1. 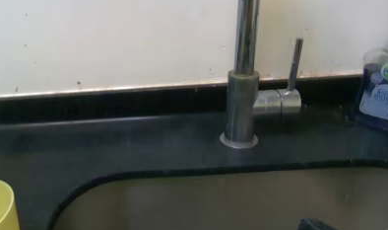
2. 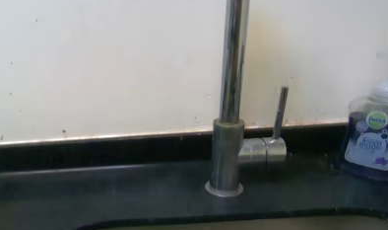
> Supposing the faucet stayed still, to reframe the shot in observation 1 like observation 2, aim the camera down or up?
up
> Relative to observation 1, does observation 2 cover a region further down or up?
up
